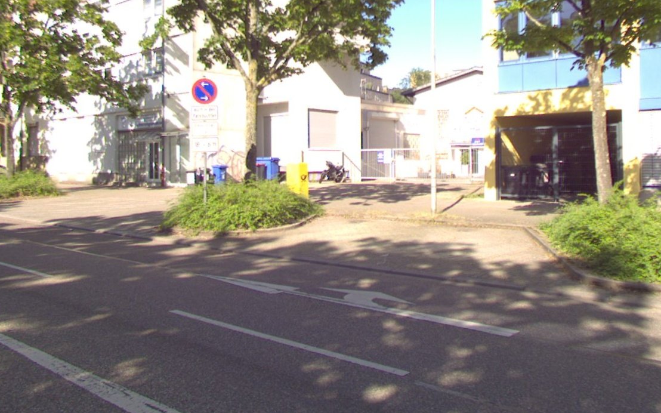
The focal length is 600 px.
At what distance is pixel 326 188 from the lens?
26802 mm

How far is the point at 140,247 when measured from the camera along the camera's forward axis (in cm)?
1174

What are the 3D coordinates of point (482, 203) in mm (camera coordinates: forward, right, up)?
(17580, 4494, 108)

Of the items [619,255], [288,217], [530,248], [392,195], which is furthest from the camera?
[392,195]

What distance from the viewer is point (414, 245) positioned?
10.8m

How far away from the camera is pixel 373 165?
38.1 meters

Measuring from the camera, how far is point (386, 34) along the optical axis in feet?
49.6

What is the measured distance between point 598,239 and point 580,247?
278 mm

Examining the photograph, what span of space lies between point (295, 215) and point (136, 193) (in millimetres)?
14884

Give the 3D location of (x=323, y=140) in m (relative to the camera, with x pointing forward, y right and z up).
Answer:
(31.93, -0.38, 3.46)

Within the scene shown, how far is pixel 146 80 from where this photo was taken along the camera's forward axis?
30.2 meters

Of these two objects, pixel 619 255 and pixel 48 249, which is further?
pixel 48 249

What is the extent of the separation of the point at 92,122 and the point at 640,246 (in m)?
32.3

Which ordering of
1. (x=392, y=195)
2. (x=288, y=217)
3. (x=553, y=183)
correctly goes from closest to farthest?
(x=288, y=217) < (x=553, y=183) < (x=392, y=195)

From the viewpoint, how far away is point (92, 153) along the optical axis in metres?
34.2

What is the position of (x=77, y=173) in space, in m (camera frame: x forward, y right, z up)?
(35.49, -15.01, 1.93)

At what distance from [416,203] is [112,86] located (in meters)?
15.8

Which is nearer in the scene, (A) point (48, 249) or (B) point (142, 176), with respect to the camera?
(A) point (48, 249)

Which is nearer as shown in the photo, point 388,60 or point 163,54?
point 388,60

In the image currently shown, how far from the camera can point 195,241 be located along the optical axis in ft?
40.8

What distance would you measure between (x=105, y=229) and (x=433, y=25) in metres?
9.36

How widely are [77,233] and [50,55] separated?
15.0m

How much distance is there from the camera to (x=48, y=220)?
56.1ft
